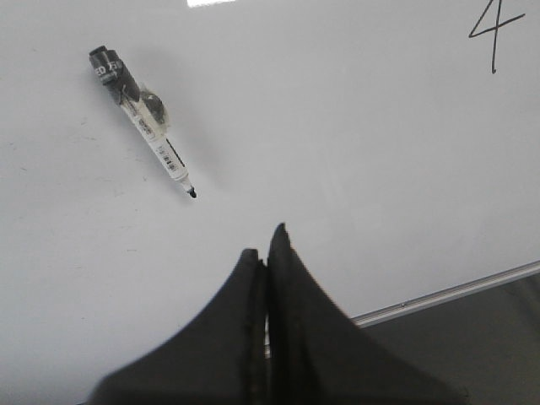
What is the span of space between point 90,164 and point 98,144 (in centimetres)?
1.8

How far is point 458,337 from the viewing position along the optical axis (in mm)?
1137

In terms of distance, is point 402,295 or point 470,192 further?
point 402,295

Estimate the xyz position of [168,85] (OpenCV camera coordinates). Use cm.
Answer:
(-8.2, -7.8, 33.2)

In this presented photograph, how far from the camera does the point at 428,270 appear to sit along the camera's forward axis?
0.469m

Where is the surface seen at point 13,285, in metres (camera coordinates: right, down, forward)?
(-0.224, 0.089, 0.364)

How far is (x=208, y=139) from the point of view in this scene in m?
0.356

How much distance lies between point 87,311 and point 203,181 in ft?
0.546

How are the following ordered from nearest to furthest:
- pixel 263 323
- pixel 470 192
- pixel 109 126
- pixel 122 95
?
pixel 263 323, pixel 122 95, pixel 109 126, pixel 470 192

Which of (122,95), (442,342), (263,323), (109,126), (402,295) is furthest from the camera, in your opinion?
(442,342)

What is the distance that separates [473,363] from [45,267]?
111.2cm

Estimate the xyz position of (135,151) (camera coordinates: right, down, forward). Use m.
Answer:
(-0.113, -0.027, 0.346)

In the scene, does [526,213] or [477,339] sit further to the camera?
[477,339]

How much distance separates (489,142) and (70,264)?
419 mm

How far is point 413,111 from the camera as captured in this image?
1.284 ft

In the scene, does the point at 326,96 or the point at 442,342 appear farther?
the point at 442,342

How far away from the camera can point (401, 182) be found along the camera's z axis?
41.7cm

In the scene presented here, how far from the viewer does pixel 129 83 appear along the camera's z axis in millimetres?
302

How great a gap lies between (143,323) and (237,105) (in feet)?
0.766

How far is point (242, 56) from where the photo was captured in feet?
1.103

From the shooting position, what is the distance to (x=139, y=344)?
41.8 cm

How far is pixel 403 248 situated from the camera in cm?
44.9

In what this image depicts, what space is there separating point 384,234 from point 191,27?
27.6cm
